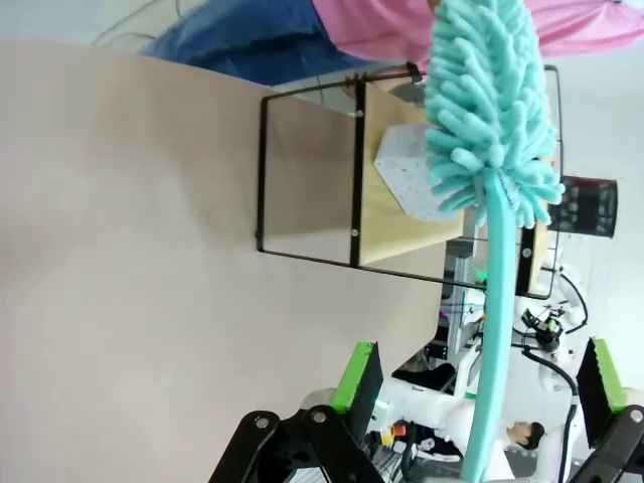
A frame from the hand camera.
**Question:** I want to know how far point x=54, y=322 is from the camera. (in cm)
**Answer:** 26.0 cm

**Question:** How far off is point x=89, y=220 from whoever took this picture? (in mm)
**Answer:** 290 mm

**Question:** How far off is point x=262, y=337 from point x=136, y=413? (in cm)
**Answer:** 26.3 cm

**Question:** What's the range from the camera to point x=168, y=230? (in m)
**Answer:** 0.383 m

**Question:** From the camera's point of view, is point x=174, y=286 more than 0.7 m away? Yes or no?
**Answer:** no

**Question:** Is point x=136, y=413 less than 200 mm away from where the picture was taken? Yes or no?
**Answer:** no

